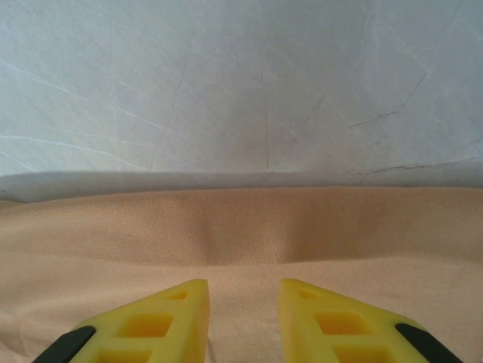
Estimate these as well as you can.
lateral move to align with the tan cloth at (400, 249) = right by 5.2 centimetres
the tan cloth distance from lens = 9.8 centimetres
